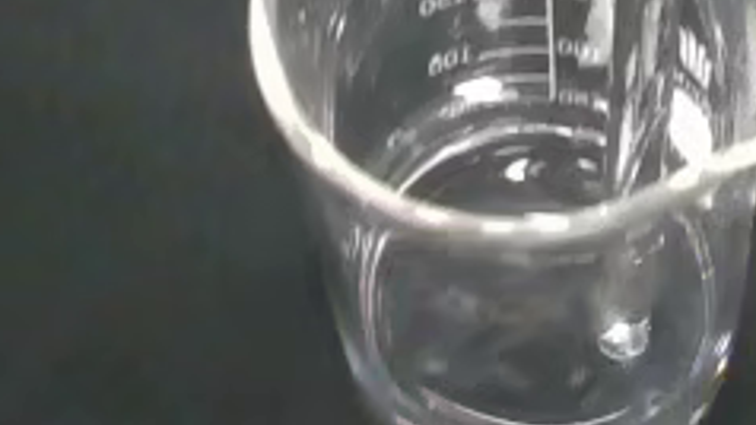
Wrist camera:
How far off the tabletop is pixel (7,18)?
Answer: 0.0 cm
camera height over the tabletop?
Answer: 29.7 cm
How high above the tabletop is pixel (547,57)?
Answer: 3.3 cm
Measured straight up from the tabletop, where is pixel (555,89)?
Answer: 2.5 cm
